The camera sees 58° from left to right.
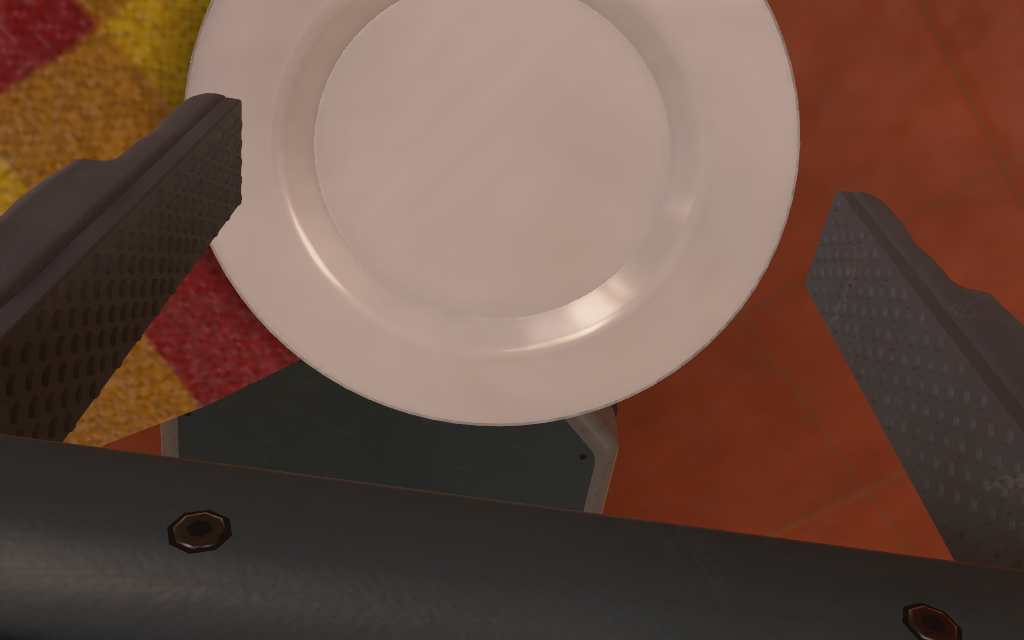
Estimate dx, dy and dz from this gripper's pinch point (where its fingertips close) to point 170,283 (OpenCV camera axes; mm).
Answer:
(-66, 21, -40)

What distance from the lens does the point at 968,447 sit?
5.36 inches

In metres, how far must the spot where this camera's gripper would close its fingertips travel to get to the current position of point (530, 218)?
0.186

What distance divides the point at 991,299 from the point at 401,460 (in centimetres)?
99.3

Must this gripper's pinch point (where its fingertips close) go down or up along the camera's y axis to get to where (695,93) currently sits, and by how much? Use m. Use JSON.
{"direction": "up", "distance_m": 0.058}

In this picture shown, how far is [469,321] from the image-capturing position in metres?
0.414

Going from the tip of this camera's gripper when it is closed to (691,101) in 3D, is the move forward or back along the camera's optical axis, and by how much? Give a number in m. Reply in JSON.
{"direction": "forward", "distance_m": 0.150}

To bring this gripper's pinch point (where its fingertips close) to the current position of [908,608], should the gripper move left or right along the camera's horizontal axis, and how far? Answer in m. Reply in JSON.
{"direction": "right", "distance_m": 0.027}

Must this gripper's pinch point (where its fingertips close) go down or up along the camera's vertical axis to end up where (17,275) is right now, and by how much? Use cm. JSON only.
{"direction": "down", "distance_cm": 2.2}

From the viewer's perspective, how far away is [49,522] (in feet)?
0.231

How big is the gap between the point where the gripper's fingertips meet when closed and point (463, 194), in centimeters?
18.4

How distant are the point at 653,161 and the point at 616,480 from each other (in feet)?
3.689

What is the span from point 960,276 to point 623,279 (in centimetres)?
103.3

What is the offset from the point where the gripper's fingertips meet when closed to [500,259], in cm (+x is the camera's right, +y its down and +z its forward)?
(-1.0, 0.2, 19.5)

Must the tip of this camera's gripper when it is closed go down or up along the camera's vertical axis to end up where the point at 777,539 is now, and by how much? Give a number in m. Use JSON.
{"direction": "down", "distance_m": 0.047}

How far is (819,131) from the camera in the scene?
117.2 cm

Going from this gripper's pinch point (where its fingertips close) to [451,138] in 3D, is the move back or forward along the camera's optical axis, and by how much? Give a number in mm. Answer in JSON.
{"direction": "forward", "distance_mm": 169}

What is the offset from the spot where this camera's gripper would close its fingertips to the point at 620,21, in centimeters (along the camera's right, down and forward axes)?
(3.5, -8.4, 14.2)

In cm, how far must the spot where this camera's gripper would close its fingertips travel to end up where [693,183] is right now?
18.2

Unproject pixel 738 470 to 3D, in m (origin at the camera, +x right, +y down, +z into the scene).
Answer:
(0.349, 0.232, 1.437)
